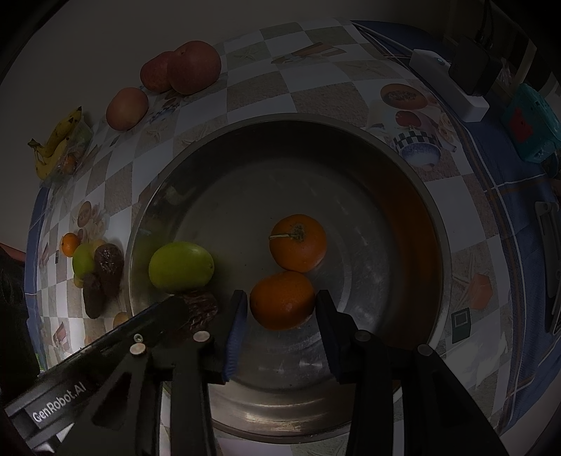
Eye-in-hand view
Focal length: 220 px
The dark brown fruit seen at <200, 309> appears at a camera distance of 144mm.
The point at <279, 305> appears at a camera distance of 111mm.
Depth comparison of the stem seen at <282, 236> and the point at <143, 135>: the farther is the point at <143, 135>.
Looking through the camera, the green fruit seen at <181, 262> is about 137mm away.
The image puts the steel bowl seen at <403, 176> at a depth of 119mm.
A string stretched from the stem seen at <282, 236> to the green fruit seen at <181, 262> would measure 73mm.
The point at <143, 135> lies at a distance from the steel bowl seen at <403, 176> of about 308mm.
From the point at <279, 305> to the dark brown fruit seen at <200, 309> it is 68mm.
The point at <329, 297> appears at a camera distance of 113mm.
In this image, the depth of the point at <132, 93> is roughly 209mm.
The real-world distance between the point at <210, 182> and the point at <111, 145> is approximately 256mm.
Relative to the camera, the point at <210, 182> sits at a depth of 177mm.
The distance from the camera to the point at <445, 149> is 143mm.
